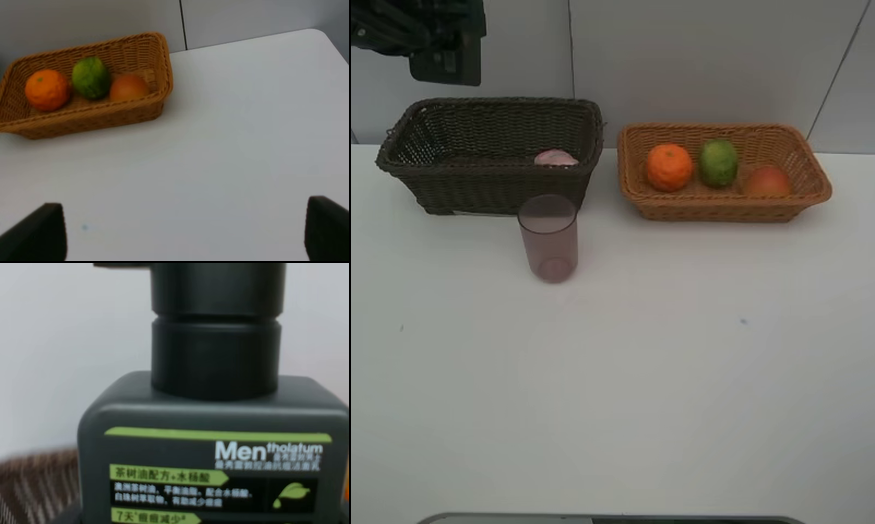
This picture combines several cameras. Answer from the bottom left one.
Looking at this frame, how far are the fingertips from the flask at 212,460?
55 millimetres
